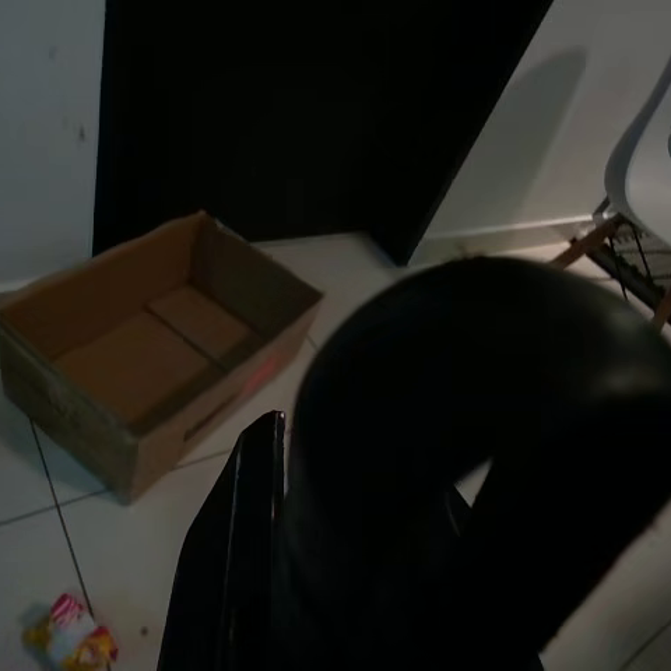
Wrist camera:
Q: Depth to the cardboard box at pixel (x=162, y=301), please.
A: 113.8 centimeters
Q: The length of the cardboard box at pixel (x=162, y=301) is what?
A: 48.1 centimeters
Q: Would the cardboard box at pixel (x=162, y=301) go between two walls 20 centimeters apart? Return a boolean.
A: false
